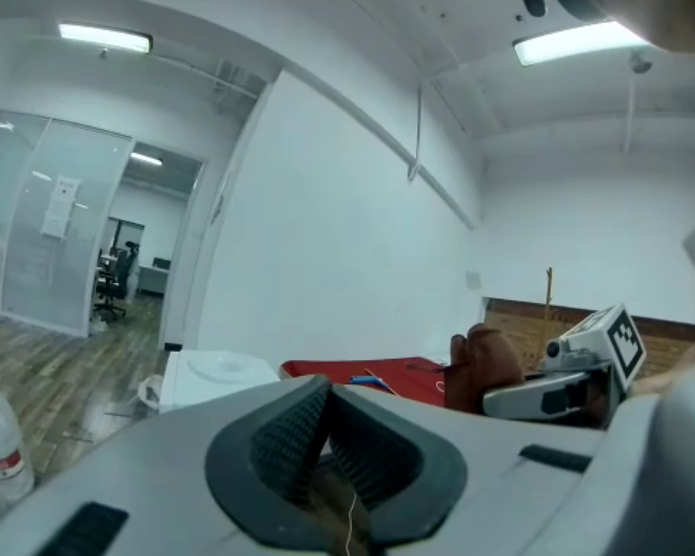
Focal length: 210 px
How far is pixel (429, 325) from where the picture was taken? 1695 millimeters
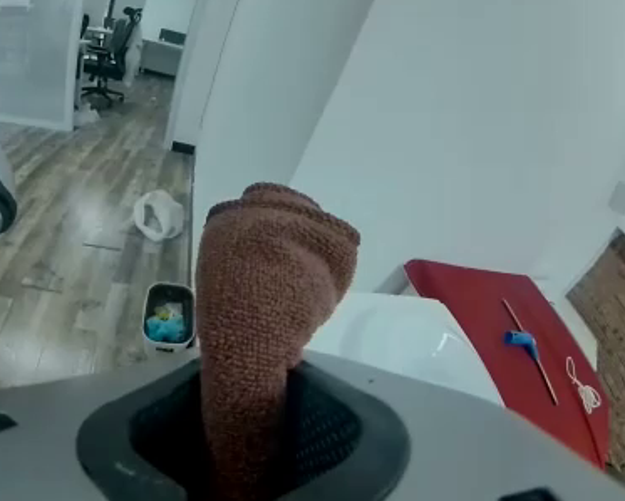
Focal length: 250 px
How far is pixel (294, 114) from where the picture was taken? 358 millimeters
